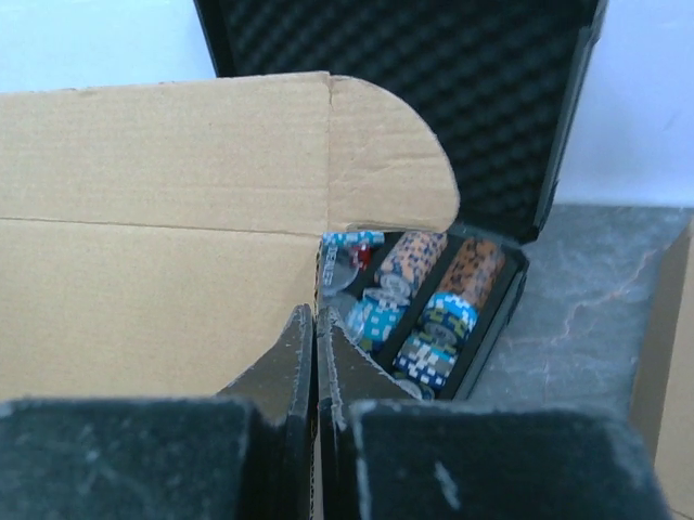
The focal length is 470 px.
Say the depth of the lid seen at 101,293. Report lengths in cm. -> 20.3 centimetres
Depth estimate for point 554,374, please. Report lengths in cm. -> 38.7 centimetres
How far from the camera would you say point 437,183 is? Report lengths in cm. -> 15.7 centimetres
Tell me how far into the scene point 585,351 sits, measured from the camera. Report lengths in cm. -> 39.7 centimetres
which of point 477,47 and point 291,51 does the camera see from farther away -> point 291,51
